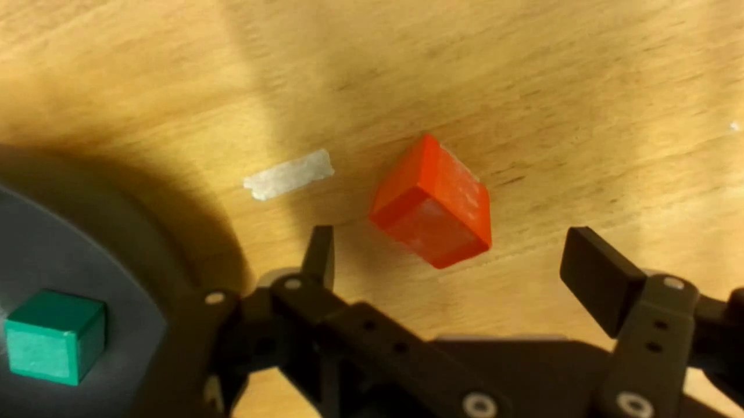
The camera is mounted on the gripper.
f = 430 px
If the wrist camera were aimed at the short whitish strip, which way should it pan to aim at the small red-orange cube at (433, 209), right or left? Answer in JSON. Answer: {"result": "right"}
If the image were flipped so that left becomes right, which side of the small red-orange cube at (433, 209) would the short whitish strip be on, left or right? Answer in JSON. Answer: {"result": "right"}
